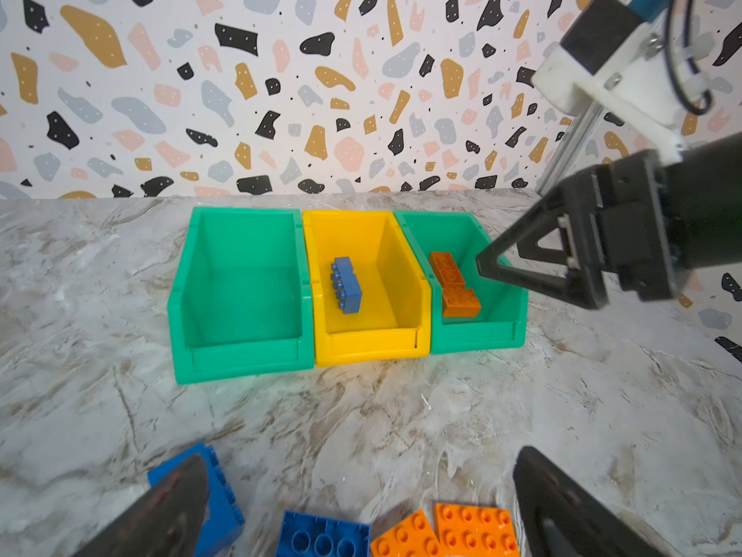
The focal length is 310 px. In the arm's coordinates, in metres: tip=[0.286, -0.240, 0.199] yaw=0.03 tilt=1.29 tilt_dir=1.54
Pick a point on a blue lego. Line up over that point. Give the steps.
Blue lego: at (347, 284)
Spot straight below the gripper: below the image
Error right in the image: about 0.012 m
Error up in the image: about 0.238 m
Image right, in the arm's axes = (cos(yaw), sin(yaw)) = (cos(0.03), sin(0.03)) = (1.000, 0.030)
Image up, in the arm's axes = (-sin(yaw), cos(yaw)) = (-0.030, 1.000)
Move = error right * image right + error up * image up = 0.012 * (1.000, 0.030) + 0.238 * (-0.030, 1.000) = (0.005, 0.238) m
New position = tip + move = (0.286, -0.240) + (0.005, 0.238) = (0.291, -0.002) m
Length of the move = sqrt(0.005^2 + 0.238^2) = 0.238 m
Lined up before moving (within 0.02 m)? 0.238 >= 0.02, so no
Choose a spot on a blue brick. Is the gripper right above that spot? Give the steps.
Blue brick: at (323, 535)
Spot straight below the gripper: below the image
Error right in the image: about 0.003 m
Error up in the image: about 0.013 m
Image right, in the arm's axes = (cos(yaw), sin(yaw)) = (cos(0.03), sin(0.03)) = (1.000, 0.030)
Image up, in the arm's axes = (-sin(yaw), cos(yaw)) = (-0.030, 1.000)
Move = error right * image right + error up * image up = 0.003 * (1.000, 0.030) + 0.013 * (-0.030, 1.000) = (0.003, 0.013) m
New position = tip + move = (0.286, -0.240) + (0.003, 0.013) = (0.289, -0.227) m
Length of the move = sqrt(0.003^2 + 0.013^2) = 0.013 m
Lined up (within 0.02 m)? 0.013 < 0.02, so yes
